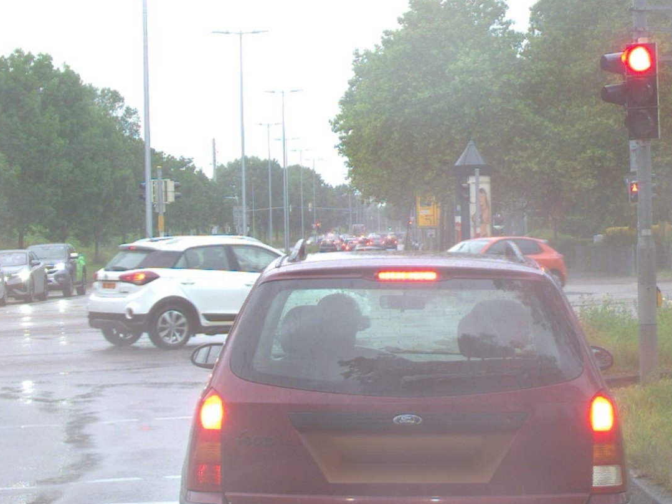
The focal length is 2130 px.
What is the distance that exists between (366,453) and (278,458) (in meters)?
0.31

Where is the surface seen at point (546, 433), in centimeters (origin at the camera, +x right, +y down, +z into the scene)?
(72, 62, 730)

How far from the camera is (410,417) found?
7.28 m

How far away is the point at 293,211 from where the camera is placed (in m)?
7.36

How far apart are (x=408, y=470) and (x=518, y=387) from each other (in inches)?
18.4

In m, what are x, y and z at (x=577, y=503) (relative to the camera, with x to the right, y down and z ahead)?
(0.83, 0.85, 7.27)

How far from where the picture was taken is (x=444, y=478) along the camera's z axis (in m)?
7.26

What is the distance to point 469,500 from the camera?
7.24m

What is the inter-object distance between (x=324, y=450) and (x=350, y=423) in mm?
128

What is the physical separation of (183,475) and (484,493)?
3.39ft

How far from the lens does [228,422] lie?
796cm

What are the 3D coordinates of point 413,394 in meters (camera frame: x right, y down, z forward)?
(0.26, 0.48, 7.32)

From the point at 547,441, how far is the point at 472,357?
0.39 metres

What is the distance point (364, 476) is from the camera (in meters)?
7.30

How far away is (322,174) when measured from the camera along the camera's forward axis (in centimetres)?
735

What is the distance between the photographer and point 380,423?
23.9 ft

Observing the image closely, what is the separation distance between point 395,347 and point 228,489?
768 millimetres

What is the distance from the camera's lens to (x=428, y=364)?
289 inches
